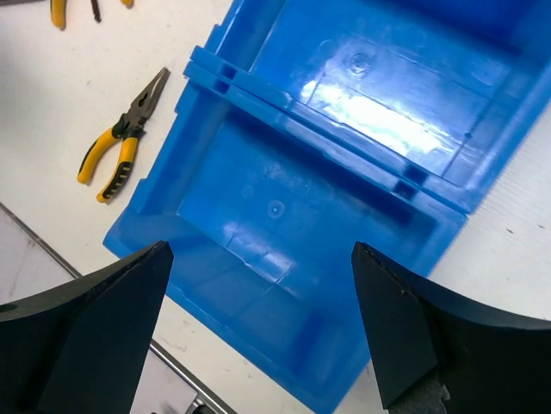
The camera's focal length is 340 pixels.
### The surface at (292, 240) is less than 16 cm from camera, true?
no

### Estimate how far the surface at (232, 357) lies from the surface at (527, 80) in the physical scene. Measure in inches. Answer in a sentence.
The actual distance between the surface at (527, 80) and the surface at (232, 357) is close to 13.3 in.

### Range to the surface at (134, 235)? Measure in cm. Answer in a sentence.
The distance between the lens and the surface at (134, 235) is 27.2 cm.

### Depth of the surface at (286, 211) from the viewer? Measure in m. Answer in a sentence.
The surface at (286, 211) lies at roughly 0.325 m from the camera.

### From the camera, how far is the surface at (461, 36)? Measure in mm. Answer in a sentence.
The surface at (461, 36) has a depth from the camera of 271 mm.

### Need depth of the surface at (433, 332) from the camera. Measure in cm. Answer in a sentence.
From where the picture was taken, the surface at (433, 332) is about 7.6 cm away.

